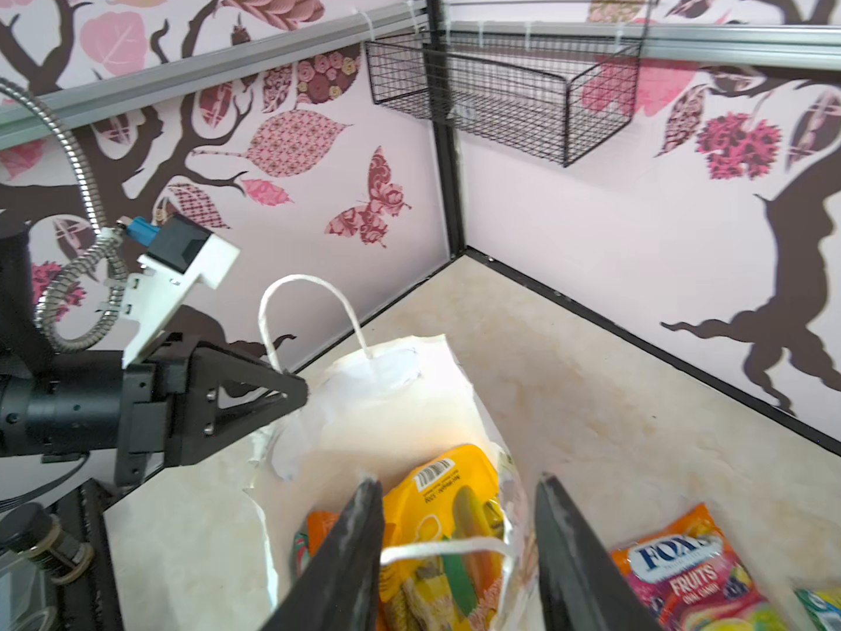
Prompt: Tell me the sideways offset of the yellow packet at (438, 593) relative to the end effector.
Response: Left: 0.7 in

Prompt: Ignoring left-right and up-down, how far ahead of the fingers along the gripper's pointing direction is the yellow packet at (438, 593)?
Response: 4.9 in

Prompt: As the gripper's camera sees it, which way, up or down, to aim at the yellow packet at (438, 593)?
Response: Down

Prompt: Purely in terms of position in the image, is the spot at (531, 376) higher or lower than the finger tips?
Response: Higher

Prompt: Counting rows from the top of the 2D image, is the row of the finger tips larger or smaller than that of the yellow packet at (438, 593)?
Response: Smaller

